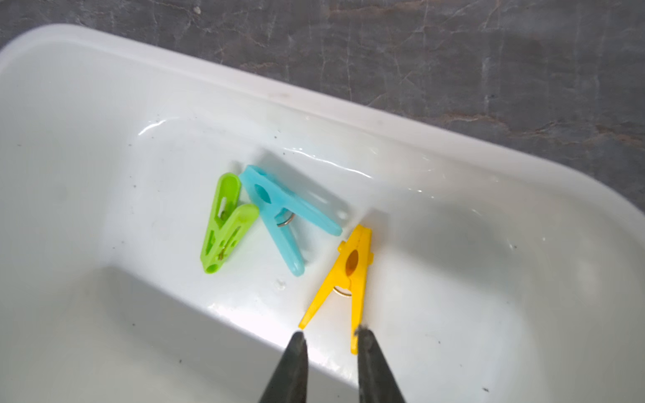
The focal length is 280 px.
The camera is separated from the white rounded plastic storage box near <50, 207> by 139 millimetres.
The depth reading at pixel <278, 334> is 153 millimetres.
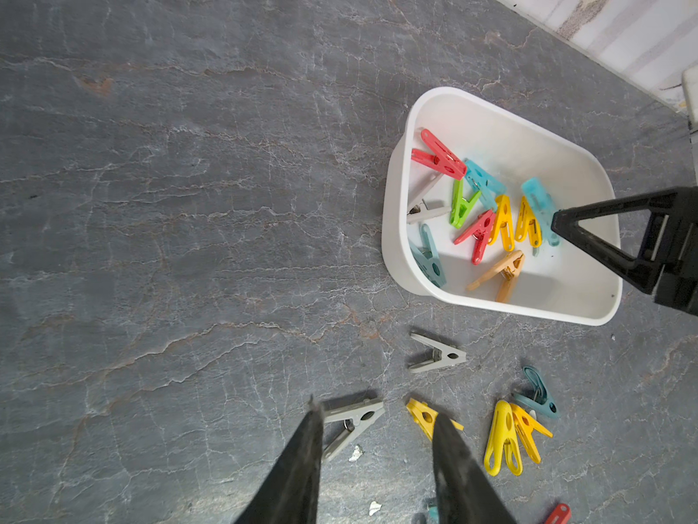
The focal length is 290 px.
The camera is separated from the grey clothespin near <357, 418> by 221 millimetres.
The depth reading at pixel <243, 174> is 232 millimetres.
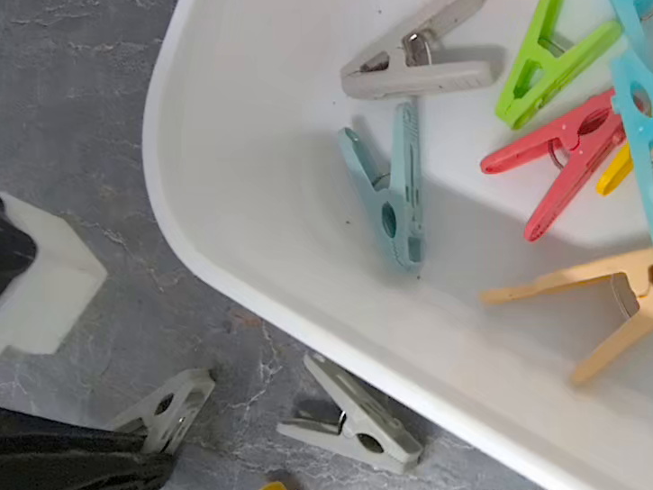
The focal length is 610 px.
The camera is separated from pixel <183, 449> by 280 millimetres.
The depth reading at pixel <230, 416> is 268 millimetres.
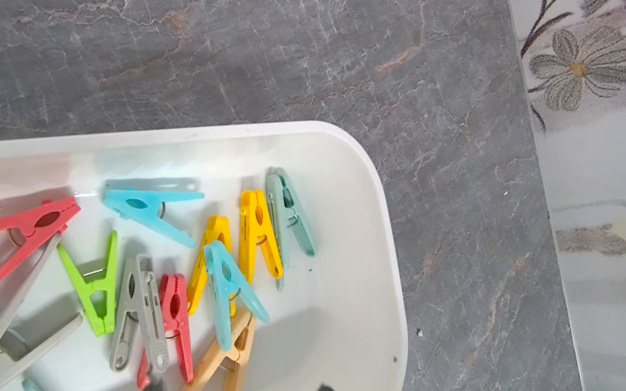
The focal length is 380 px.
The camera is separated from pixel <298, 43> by 291 millimetres.
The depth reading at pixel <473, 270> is 417 millimetres.
